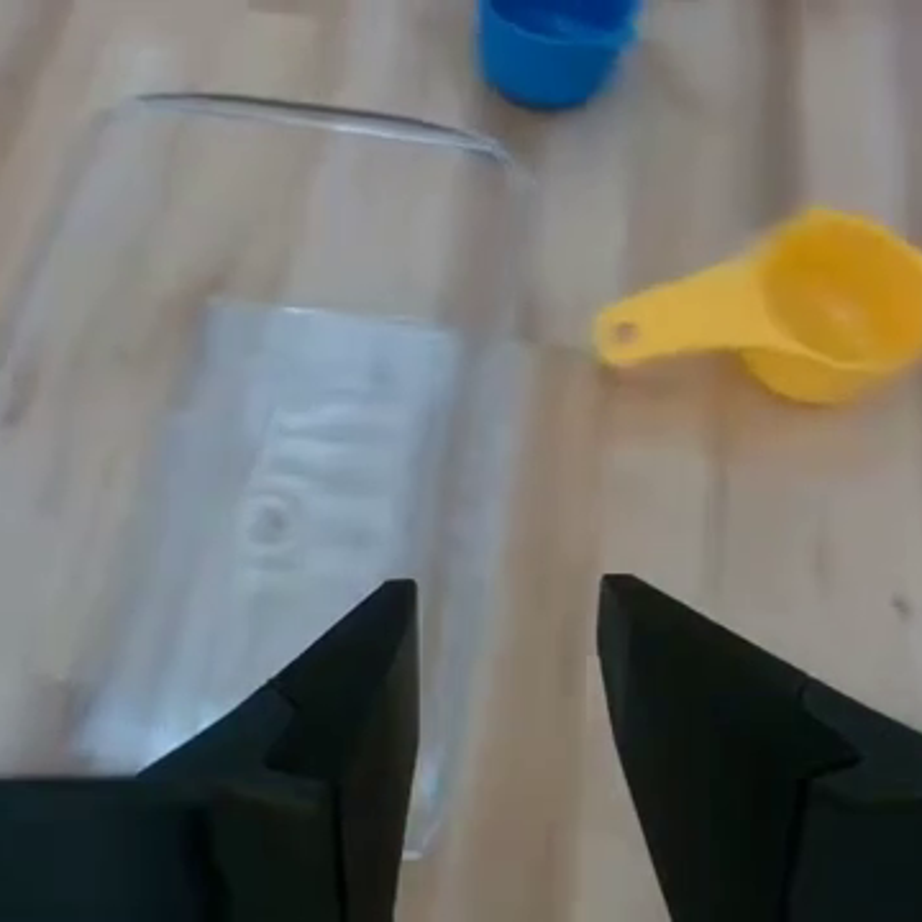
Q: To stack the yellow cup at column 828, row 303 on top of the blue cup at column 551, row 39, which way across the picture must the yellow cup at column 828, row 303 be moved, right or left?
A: Left.
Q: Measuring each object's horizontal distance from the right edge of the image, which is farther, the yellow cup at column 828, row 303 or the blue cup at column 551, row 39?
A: The blue cup.
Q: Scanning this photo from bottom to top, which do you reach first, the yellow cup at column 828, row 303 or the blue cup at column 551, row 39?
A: The yellow cup.
